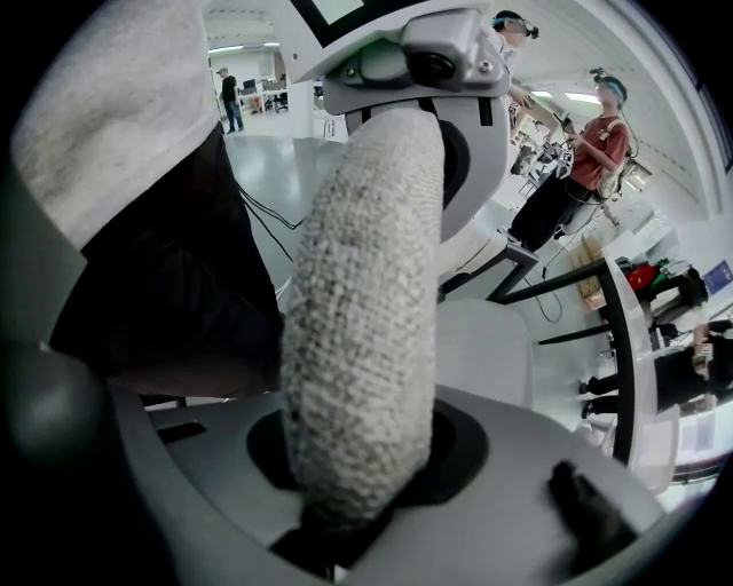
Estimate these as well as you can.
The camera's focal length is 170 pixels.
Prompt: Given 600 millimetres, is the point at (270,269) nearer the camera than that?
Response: no

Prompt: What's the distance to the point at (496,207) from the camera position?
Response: About 162.4 centimetres.

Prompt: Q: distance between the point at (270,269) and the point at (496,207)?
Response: I'd say 232.6 centimetres.

